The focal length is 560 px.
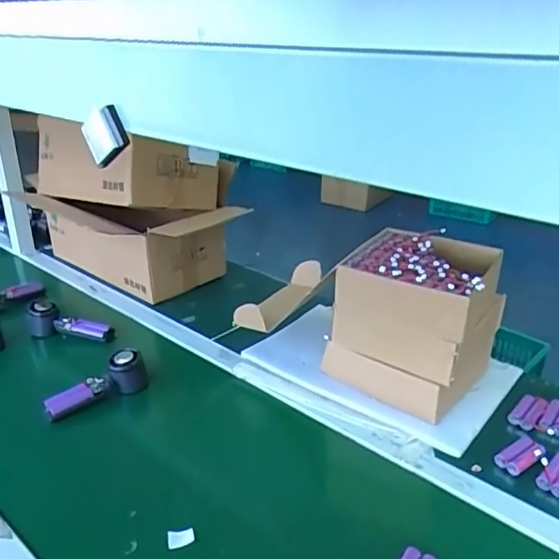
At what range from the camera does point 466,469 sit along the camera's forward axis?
755mm

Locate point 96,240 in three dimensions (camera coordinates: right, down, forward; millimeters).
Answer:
(-368, -79, 1125)

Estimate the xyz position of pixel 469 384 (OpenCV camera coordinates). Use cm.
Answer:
(30.5, 16.9, 89.7)

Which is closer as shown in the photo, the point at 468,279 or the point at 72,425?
the point at 468,279

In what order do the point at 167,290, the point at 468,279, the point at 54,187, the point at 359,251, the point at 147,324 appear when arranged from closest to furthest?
the point at 468,279 → the point at 359,251 → the point at 147,324 → the point at 167,290 → the point at 54,187

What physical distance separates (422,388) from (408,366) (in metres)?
0.036

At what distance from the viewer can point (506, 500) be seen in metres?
0.708

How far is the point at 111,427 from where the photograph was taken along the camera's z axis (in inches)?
48.36

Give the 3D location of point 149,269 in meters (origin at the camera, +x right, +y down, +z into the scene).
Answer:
(-0.283, -0.022, 1.218)

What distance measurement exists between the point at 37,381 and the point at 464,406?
80.0 cm

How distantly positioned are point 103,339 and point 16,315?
0.215m

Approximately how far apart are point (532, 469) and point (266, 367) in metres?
0.431

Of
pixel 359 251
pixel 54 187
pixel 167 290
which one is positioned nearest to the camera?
pixel 359 251

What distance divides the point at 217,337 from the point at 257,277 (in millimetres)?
262

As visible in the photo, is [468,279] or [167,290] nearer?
[468,279]

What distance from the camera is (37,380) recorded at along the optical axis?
1.102 metres

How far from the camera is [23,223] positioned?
147.2 centimetres

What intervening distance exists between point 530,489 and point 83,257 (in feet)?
3.344

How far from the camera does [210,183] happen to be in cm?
119.9

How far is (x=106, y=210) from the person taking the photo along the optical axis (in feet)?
3.886

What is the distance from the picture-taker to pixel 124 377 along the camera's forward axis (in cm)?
89.9

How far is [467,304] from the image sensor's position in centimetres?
73.8

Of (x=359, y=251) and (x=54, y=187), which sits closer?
(x=359, y=251)
